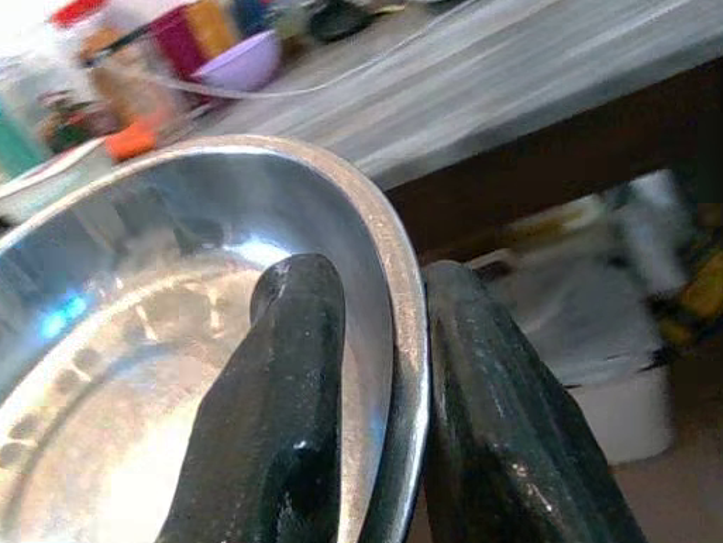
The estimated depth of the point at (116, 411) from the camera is 6.4 inches.
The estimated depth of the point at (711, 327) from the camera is 36.7 inches.
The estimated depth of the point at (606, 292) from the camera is 34.4 inches.
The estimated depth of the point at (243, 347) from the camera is 3.0 inches.
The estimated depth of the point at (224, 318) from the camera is 6.4 inches.
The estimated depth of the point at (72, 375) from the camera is 6.8 inches.
